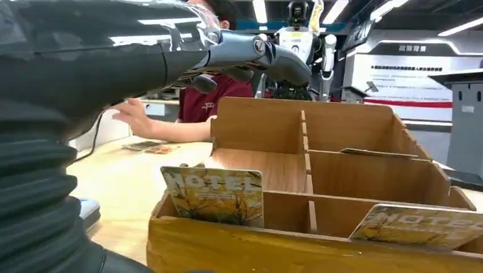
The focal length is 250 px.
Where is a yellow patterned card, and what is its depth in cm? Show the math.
Pixel: (217, 194)
Endpoints: (170, 194), (262, 199)
Apparent span = √((262 - 170)² + (199 - 194)²) = 92 px
Real span ≈ 5.2 cm
Depth = focal length · real span / apparent span = 250 · 5.2 / 92 = 14.1 cm
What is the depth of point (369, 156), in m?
0.189
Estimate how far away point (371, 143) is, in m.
0.256
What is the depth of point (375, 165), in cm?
19.0
